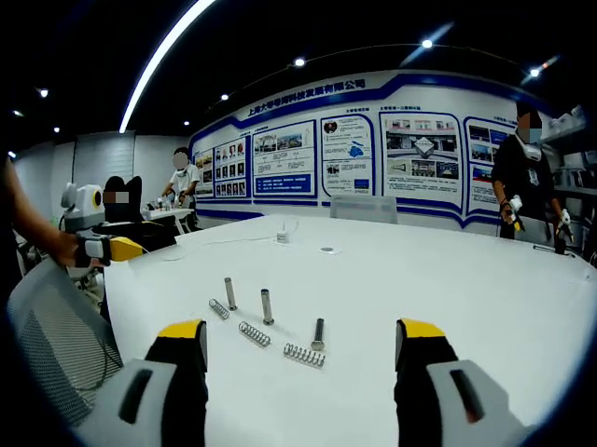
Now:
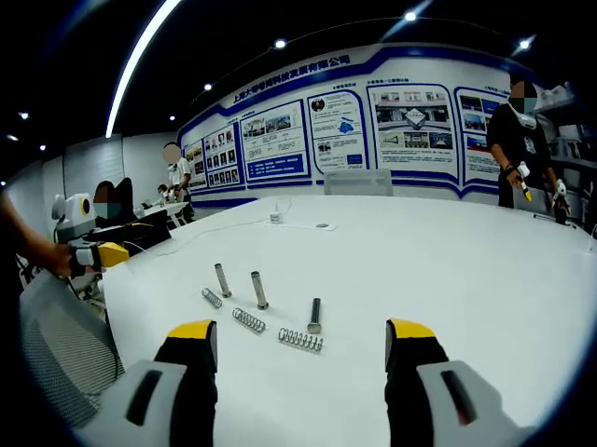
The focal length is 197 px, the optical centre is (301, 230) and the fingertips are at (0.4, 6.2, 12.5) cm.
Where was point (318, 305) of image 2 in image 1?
[322, 325]
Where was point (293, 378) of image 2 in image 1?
[296, 390]
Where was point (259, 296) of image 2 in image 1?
[266, 312]
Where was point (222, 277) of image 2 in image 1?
[231, 290]
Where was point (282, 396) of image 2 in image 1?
[285, 405]
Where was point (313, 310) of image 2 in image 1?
[317, 329]
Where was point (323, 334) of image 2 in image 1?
[325, 352]
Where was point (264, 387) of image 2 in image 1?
[268, 397]
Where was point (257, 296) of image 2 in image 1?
[264, 312]
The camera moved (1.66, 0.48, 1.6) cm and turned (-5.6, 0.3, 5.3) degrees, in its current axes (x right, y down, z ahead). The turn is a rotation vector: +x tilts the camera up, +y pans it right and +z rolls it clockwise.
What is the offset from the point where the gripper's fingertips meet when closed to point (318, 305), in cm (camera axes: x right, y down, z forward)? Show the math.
Same point in image 1: (322, 325)
Lens distortion: too large to triangulate
Depth: about 24.8 cm
Right of the camera: about 2.2 cm
Down from the camera: about 9.9 cm
Offset = (right, down, depth) - fingertips = (2.2, 9.9, 24.8) - (0.4, 6.2, 12.5) = (1.8, 3.7, 12.3) cm
Between the fingers? no
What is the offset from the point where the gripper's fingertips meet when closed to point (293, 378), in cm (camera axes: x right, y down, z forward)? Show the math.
Same point in image 1: (296, 390)
Lens distortion: too large to triangulate
Depth: about 15.3 cm
Right of the camera: about -0.8 cm
Down from the camera: about 14.5 cm
Offset = (right, down, depth) - fingertips = (-0.8, 14.5, 15.3) - (0.4, 6.2, 12.5) = (-1.2, 8.3, 2.8) cm
Between the fingers? no
